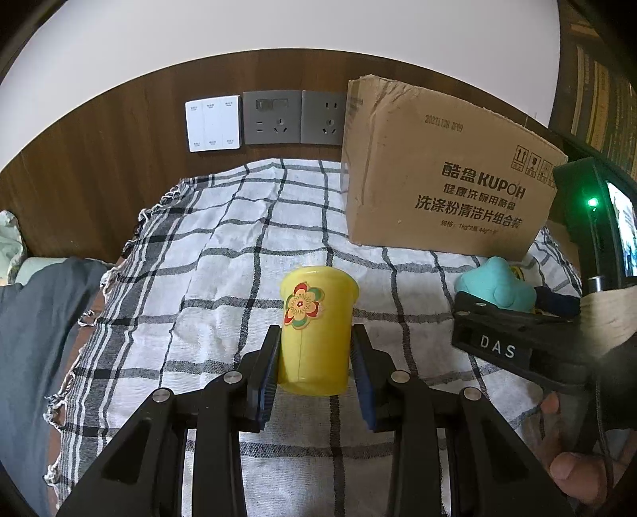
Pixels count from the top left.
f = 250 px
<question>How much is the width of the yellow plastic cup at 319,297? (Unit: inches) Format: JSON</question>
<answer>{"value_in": 1.2}</answer>
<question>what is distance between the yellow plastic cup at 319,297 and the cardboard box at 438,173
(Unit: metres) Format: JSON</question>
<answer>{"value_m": 0.146}</answer>
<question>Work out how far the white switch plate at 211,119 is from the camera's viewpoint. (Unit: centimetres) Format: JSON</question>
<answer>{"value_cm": 28.7}</answer>
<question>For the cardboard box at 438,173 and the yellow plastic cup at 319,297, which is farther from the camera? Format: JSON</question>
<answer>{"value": "cardboard box"}</answer>
